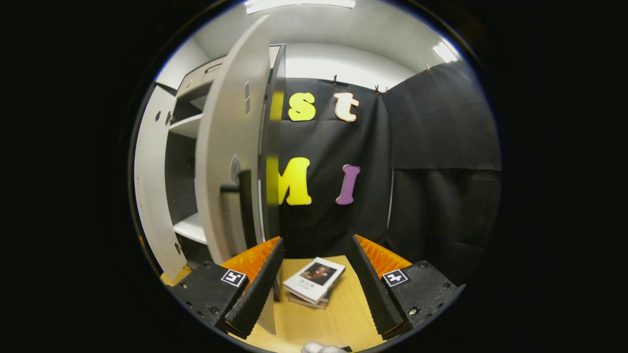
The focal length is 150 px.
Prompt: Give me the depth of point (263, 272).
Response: 84 mm

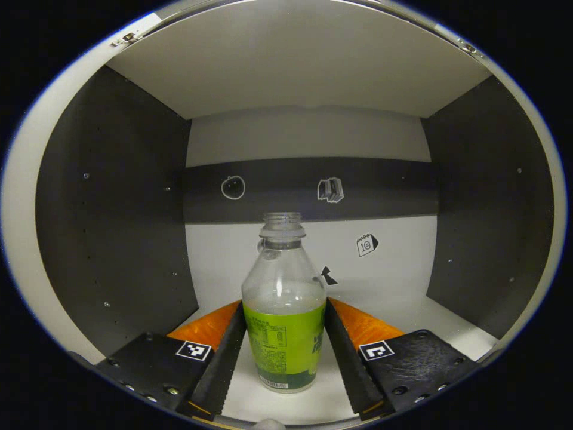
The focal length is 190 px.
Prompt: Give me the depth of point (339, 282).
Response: 296 mm

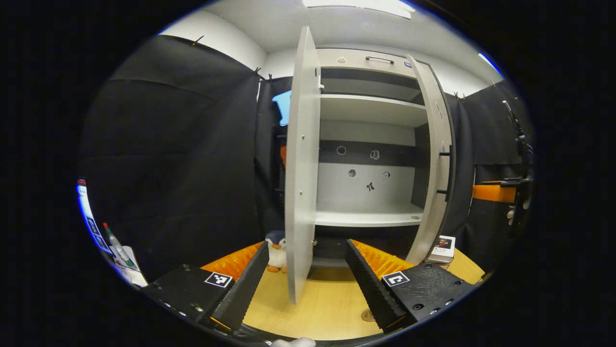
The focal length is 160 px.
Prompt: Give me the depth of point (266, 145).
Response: 1094 mm

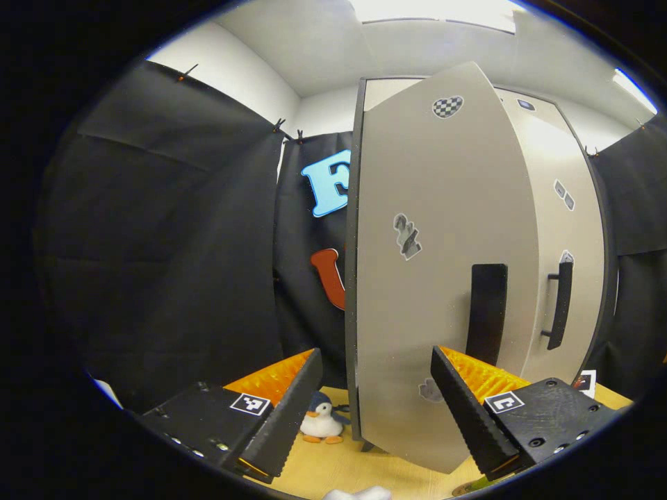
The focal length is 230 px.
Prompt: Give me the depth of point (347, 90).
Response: 1324 mm

